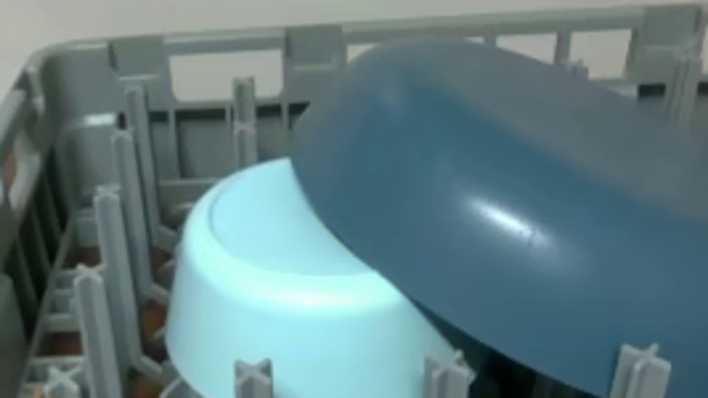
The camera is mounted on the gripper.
Question: Tell me the depth offset from the light-blue bowl @ 290,322 to the point at 300,46.
Answer: Taking the light-blue bowl @ 290,322 as the reference, the point at 300,46 is farther away by 203mm.

Question: Compute the depth of the point at 351,375 in camera coordinates.
Answer: In this image, the depth of the point at 351,375 is roughly 267mm.

Question: If I'm looking through this camera, how far away is the point at 6,298?
Answer: Relative to the camera, the point at 6,298 sits at a depth of 323mm.

Question: What's the distance from my viewpoint to the point at 178,325?
Answer: The picture puts the point at 178,325 at a depth of 294mm.

Question: Estimate how far from the lens the point at 139,396 is.
Answer: Along the camera's viewing axis, the point at 139,396 is 340mm out.

Question: What's the z-distance of the point at 420,141 from the camera?
Answer: Seen from the camera, the point at 420,141 lies at a depth of 279mm.

Question: Compute the norm of the vector from the light-blue bowl @ 290,322 to the point at 300,46.
Answer: The distance separating the light-blue bowl @ 290,322 and the point at 300,46 is roughly 236mm.

